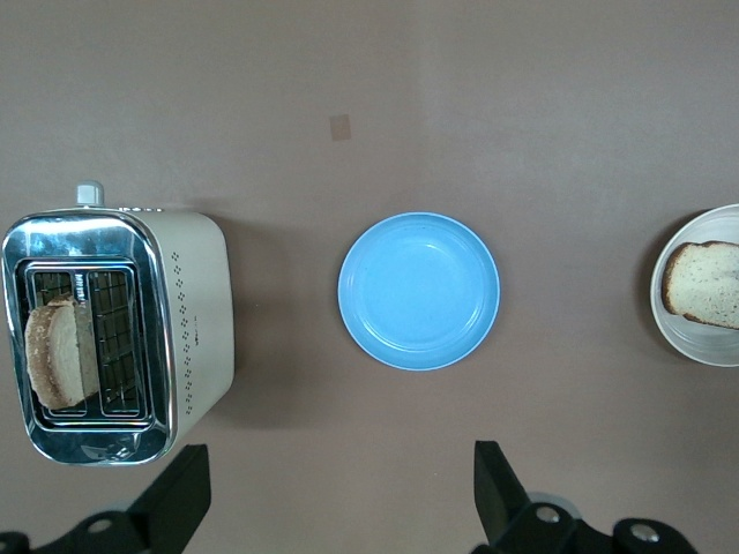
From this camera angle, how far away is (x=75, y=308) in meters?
0.406

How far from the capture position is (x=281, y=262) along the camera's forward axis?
0.580 metres

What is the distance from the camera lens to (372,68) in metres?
0.541

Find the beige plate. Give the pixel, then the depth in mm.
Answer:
(693, 342), 557 mm

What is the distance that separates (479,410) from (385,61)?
45.9 cm

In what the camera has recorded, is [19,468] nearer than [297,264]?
No

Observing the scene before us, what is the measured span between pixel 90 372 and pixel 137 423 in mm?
66

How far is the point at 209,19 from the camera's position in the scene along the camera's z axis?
1.777 feet

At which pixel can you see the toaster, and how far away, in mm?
(174, 312), 426 mm

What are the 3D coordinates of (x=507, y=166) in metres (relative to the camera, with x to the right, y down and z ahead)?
(0.165, -0.142, 0.549)

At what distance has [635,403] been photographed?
0.583m

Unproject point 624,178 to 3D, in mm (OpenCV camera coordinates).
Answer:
(307, -127, 544)

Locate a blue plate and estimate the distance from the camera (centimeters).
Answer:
(418,291), 56.7 centimeters

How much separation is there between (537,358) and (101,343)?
1.648 feet

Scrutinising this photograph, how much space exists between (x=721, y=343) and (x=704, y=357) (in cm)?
2.9

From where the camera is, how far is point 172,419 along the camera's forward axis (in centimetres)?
42.9

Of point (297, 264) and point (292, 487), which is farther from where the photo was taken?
point (292, 487)

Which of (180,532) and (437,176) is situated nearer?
(180,532)

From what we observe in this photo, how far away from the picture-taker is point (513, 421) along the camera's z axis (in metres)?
0.595

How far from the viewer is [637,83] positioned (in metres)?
0.528
